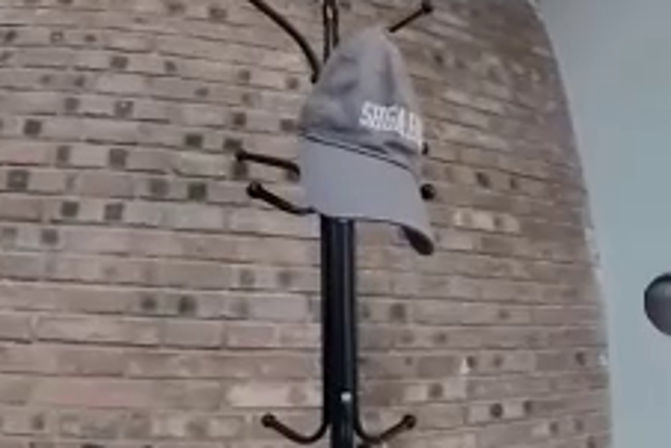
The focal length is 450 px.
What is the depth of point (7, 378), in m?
0.764
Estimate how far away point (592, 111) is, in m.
1.234
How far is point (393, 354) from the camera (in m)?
0.974
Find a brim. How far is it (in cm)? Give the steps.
Position in the image: (342, 182)
Edges: (300, 167), (425, 214)
Size in pixels = √((425 − 300)² + (214 − 167)²) = 134 px
Real size ≈ 12.4 cm
Depth = focal length × real size ÷ size in pixels = 450 × 12.4 ÷ 134 = 41.6 cm
